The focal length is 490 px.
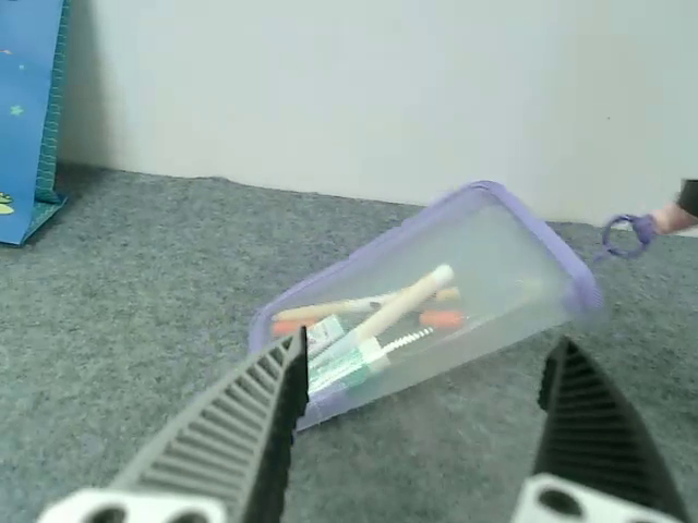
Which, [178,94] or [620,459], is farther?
[178,94]

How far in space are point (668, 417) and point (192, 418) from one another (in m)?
0.396

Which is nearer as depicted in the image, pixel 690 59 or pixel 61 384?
pixel 61 384

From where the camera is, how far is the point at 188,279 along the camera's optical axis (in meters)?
0.406

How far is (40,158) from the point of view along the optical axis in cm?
40.8

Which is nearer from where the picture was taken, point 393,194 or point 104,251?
point 104,251

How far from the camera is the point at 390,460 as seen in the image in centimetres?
30.9

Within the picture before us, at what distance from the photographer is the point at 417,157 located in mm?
526

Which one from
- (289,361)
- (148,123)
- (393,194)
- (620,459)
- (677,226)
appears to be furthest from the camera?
(393,194)

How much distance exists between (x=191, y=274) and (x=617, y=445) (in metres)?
0.373

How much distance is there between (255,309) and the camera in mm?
392

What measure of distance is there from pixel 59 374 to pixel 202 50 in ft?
0.991

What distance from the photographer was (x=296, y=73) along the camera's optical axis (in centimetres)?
46.8

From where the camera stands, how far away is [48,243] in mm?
413

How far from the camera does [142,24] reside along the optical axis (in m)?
0.436

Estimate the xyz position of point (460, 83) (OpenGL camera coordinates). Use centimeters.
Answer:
(11.1, 17.4, -48.0)

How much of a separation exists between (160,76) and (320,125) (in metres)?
0.156

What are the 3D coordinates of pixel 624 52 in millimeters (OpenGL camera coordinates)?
(264, 199, -470)

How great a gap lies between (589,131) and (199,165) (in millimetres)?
411

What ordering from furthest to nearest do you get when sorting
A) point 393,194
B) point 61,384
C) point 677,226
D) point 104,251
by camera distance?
point 393,194, point 104,251, point 61,384, point 677,226

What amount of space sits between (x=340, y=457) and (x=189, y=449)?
0.237m

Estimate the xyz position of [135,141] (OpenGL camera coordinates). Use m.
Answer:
(-0.214, 0.123, -0.502)

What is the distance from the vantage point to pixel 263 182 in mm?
537
